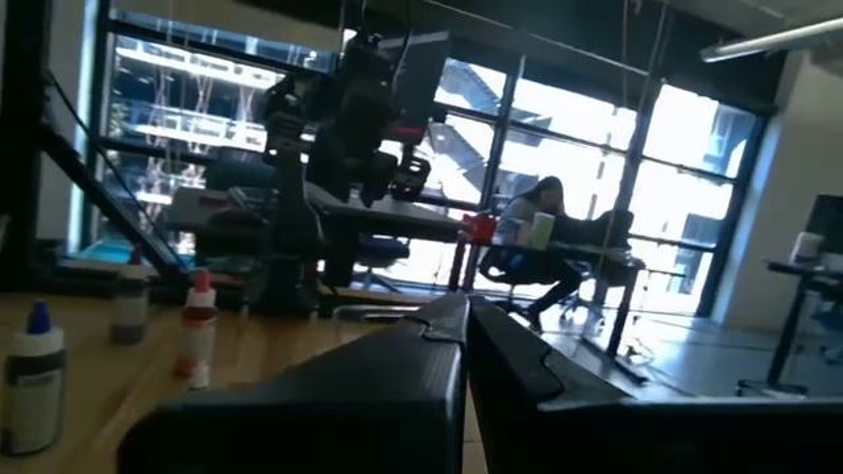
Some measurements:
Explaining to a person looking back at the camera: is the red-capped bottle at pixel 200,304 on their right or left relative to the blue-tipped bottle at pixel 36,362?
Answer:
left
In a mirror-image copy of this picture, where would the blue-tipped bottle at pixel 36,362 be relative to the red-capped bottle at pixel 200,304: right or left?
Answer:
right
